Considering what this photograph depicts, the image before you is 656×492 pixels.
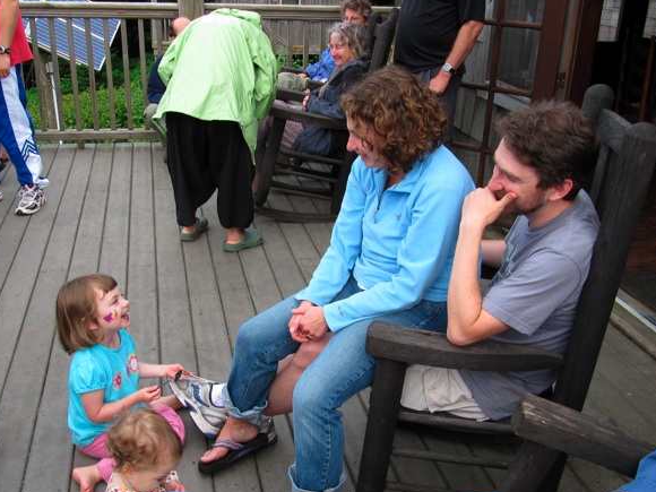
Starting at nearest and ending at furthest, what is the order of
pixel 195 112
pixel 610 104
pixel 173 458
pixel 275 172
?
1. pixel 173 458
2. pixel 610 104
3. pixel 195 112
4. pixel 275 172

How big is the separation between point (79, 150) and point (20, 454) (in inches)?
128

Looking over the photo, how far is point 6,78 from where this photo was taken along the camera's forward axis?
3.82m

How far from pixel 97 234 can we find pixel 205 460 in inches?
75.6

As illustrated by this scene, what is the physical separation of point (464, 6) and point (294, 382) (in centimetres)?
215

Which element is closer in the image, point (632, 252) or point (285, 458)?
point (285, 458)

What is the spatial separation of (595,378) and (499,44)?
1927mm

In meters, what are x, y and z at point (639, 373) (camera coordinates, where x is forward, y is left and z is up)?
(2.65, -1.13, -0.47)

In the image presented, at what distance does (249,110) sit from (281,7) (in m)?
1.89

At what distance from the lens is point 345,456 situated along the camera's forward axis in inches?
85.3

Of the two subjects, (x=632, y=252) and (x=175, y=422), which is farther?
(x=632, y=252)

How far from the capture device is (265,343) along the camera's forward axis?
6.52 feet

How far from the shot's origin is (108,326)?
1.89 m

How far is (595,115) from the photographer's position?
1.79 m

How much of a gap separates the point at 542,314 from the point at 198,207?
2469mm

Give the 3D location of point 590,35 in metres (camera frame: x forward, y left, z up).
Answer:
(3.35, -1.20, 0.96)

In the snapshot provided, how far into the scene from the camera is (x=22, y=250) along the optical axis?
3.44m

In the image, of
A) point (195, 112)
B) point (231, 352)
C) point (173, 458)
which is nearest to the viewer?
point (173, 458)

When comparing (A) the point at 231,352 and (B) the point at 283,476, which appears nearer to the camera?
(B) the point at 283,476

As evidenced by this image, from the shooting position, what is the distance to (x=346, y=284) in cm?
211

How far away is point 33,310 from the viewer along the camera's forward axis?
2.89 meters

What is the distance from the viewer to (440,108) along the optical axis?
6.29 ft

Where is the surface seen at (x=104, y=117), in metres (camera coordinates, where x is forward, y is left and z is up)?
(13.38, 4.16, 2.40)
